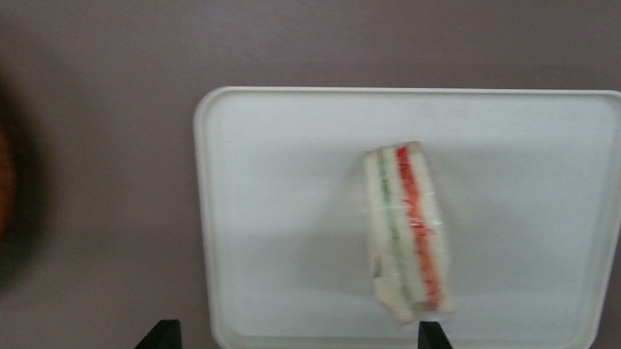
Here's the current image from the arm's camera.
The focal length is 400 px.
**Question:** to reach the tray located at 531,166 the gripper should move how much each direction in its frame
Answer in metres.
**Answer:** Right: 0.190 meters, up: 0.047 meters, forward: 0.201 meters.

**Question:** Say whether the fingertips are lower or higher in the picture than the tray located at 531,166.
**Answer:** Lower.

